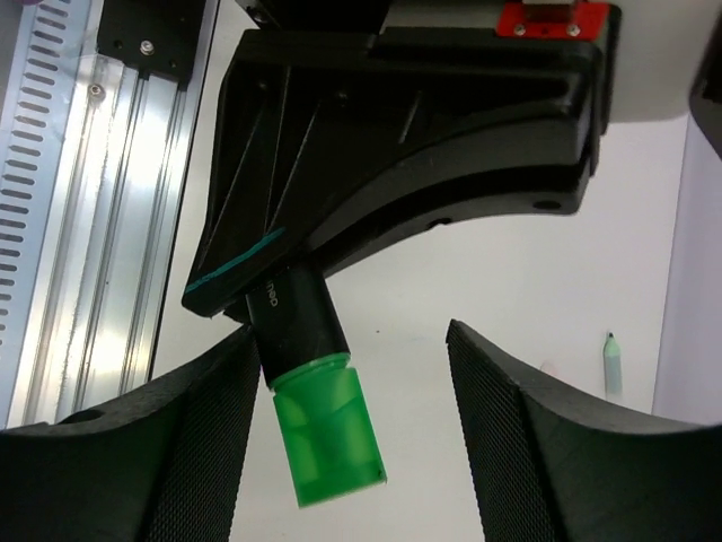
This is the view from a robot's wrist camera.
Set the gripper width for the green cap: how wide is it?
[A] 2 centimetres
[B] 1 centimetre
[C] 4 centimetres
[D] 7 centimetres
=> [A] 2 centimetres
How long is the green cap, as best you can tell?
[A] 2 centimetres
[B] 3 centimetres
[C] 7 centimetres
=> [B] 3 centimetres
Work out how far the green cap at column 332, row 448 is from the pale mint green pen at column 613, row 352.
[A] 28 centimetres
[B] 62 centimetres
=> [B] 62 centimetres
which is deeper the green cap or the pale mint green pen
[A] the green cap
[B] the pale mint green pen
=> [B] the pale mint green pen
